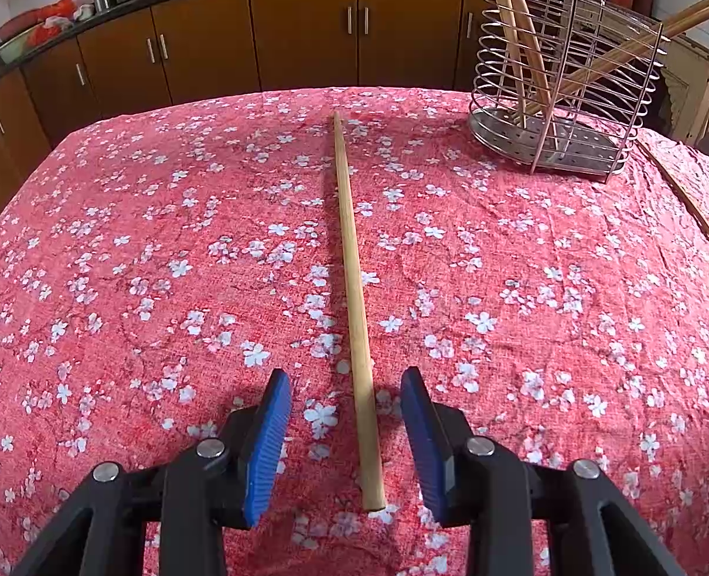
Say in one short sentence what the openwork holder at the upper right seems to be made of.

It seems to be made of metal wire.

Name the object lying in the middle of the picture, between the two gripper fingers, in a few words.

a long, thin wooden stick

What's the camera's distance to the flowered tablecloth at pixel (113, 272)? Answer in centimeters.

Approx. 15.8 centimeters

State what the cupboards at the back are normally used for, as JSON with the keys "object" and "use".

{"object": "cupboards", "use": "storing household items"}

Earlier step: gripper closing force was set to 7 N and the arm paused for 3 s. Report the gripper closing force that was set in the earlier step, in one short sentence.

The gripper closing force was set to 7 N.

